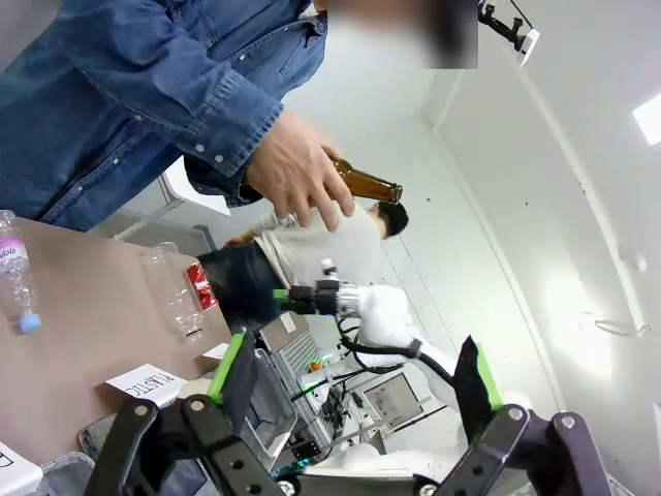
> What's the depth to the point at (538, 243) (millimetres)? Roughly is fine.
2708
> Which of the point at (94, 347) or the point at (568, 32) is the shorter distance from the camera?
point at (94, 347)
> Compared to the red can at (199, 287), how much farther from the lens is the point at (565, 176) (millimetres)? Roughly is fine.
1011
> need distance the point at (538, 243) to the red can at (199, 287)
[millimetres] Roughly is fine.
2674
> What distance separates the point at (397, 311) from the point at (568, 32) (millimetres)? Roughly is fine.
1668
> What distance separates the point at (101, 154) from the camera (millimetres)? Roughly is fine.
534
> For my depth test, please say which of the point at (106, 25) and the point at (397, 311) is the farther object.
point at (397, 311)
